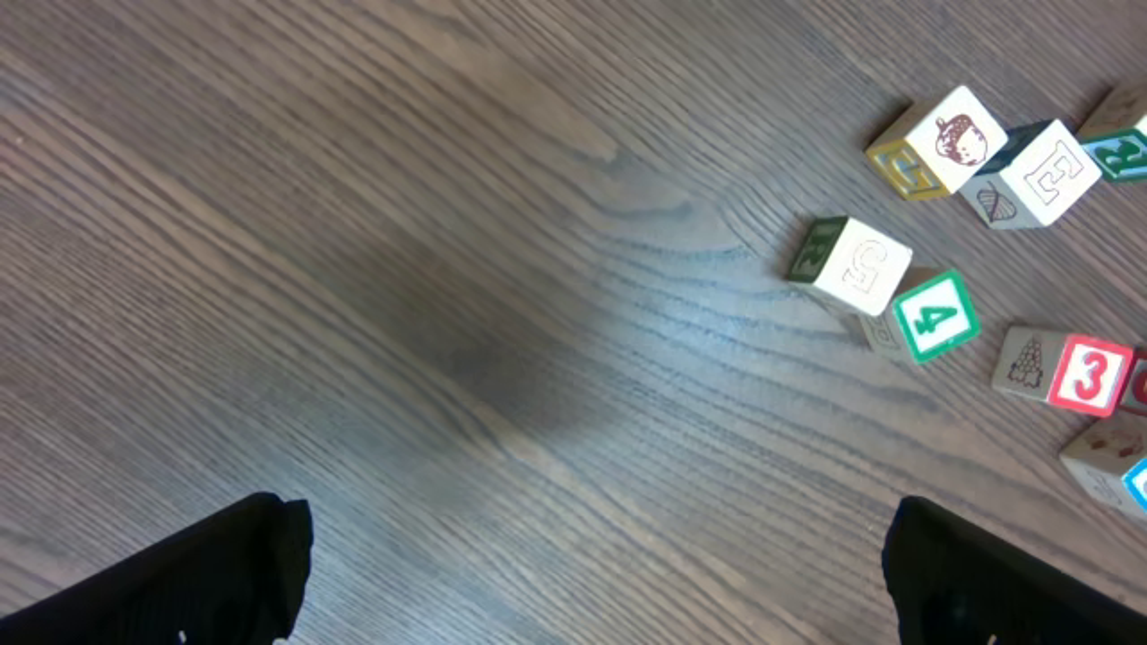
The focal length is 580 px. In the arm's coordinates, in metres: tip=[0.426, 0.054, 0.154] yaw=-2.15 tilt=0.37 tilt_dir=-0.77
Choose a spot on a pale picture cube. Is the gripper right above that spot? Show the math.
Pale picture cube: at (1033, 180)
Spot straight below the gripper: (544, 368)
Offset right in the picture ≈ 0.190 m
Offset up in the picture ≈ 0.081 m
Picture right, in the arm's axes = (cos(yaw), sin(yaw)) = (cos(-2.15), sin(-2.15)) = (-0.547, -0.837)
Picture up, in the arm's axes = (-sin(yaw), cos(yaw)) = (0.837, -0.547)
Move = offset right × picture right + offset up × picture up = 0.190 × (-0.547, -0.837) + 0.081 × (0.837, -0.547) = (-0.036, -0.203) m
New position = tip + move = (0.426, 0.054) + (-0.036, -0.203) = (0.390, -0.149) m
Length of the move = √((-0.036)² + (-0.203)²) = 0.206 m
Lined up (within 0.02 m)? 0.206 ≥ 0.02, so no
